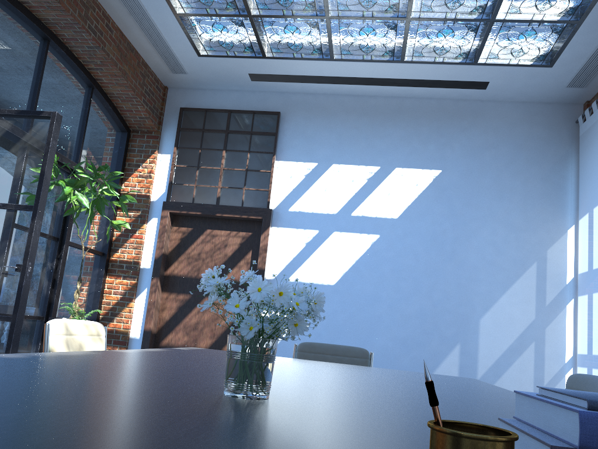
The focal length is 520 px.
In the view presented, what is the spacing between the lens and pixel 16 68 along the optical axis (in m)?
4.70

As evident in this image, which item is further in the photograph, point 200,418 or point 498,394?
point 498,394

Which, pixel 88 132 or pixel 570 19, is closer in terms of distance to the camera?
pixel 570 19

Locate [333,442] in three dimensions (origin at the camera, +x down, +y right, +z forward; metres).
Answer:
(0.30, 0.05, 0.79)

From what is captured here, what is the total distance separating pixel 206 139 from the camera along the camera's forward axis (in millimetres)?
6639

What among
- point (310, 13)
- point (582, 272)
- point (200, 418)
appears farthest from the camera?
point (582, 272)

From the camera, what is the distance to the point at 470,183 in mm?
6169

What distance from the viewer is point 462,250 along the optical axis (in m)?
6.04

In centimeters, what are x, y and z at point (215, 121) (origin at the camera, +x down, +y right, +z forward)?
(-159, -107, 667)

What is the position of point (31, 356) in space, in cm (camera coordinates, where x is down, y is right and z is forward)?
(35, -84, 163)

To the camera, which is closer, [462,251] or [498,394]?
[498,394]

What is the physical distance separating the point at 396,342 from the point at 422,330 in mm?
328

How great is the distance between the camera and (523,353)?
5.75m

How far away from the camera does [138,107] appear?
6.31 meters

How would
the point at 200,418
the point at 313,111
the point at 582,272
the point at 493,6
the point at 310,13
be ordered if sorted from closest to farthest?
the point at 200,418, the point at 493,6, the point at 310,13, the point at 582,272, the point at 313,111

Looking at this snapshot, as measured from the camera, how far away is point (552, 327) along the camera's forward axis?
5764 mm

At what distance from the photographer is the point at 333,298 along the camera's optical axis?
612 cm

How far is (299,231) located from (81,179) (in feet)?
8.47

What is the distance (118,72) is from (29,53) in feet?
3.23

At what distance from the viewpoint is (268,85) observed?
21.4 feet

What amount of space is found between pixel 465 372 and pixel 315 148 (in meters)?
3.19

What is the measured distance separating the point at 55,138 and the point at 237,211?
2.66 meters

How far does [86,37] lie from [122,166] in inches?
73.4
